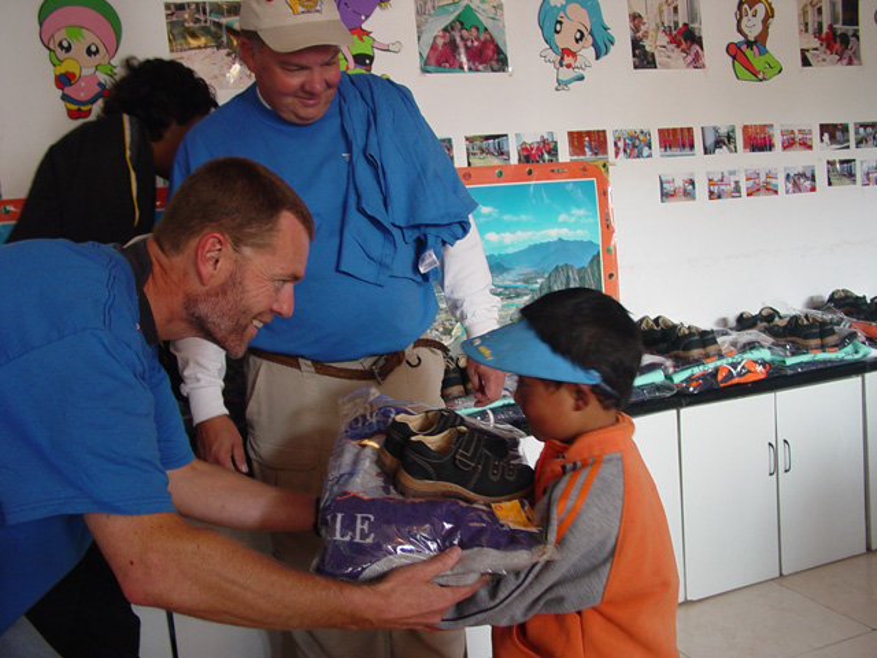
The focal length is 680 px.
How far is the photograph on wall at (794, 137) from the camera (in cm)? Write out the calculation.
Edge pixels: (780, 138), (813, 138)
Physical size across the view ≈ 15.8 cm
Apparent size = 813 − 780 = 33 px
Distance = focal length × physical size ÷ apparent size = 680 × 15.8 ÷ 33 = 325.6 cm
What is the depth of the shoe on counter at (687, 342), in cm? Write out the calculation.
Edge pixels: (667, 348), (705, 348)
Physical size across the view ≈ 15.0 cm
Apparent size = 705 − 667 = 38 px
Distance = focal length × physical size ÷ apparent size = 680 × 15.0 ÷ 38 = 268.4 cm
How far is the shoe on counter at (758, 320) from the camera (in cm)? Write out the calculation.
Edge pixels: (733, 327), (782, 315)
Physical size across the view ≈ 22.8 cm
Apparent size = √((782 − 733)² + (327 − 315)²) = 50 px
Distance = focal length × physical size ÷ apparent size = 680 × 22.8 ÷ 50 = 310.1 cm
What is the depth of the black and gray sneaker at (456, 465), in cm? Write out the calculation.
Edge pixels: (396, 468), (533, 481)
Physical size across the view ≈ 24.9 cm
Apparent size = √((533 − 396)² + (481 − 468)²) = 138 px
Distance = focal length × physical size ÷ apparent size = 680 × 24.9 ÷ 138 = 122.7 cm
